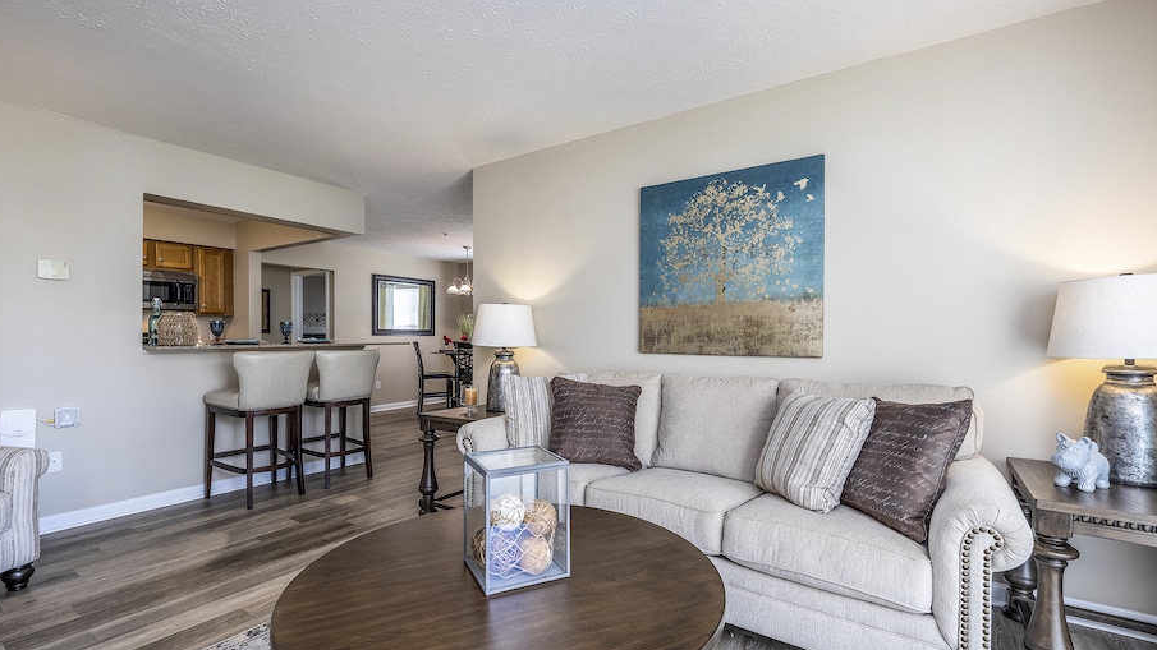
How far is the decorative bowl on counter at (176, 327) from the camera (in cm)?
397.3
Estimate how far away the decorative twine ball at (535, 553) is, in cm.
134.2
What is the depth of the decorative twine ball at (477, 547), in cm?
136.4
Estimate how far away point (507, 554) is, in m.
1.312
